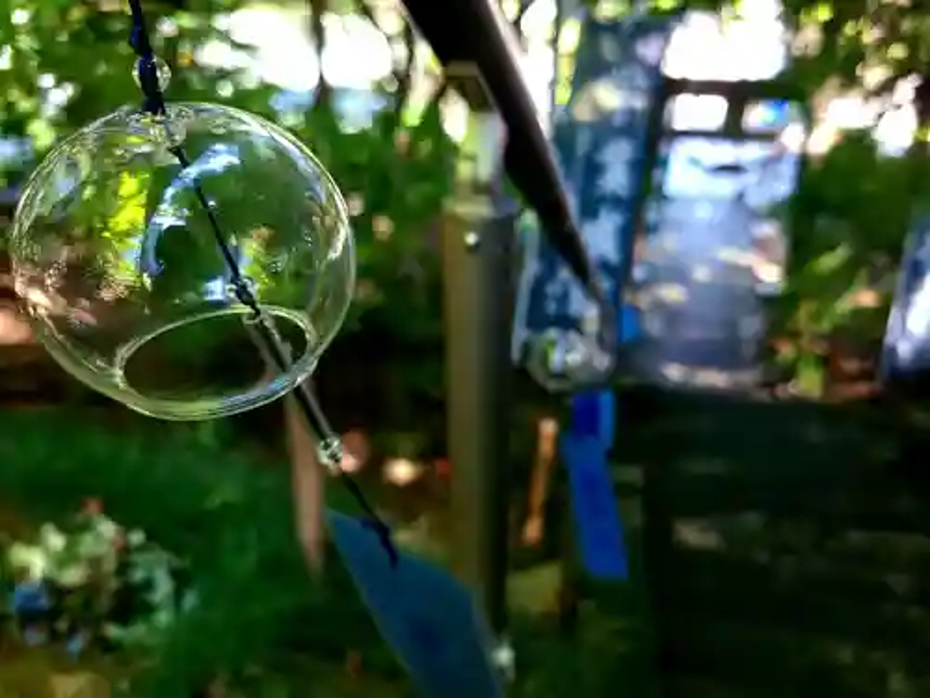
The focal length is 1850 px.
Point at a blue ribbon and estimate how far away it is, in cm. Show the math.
Position in the image: (594, 484)
Opposite edges: (586, 391), (603, 579)
Apparent size = sqrt((603 - 586)^2 + (579 - 391)^2) = 189 px
Physical size: about 15.0 cm
Depth = focal length * physical size / apparent size = 1850 * 15.0 / 189 = 146.8 cm
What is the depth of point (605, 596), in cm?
148.6
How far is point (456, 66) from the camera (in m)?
0.95
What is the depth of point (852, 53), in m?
1.52
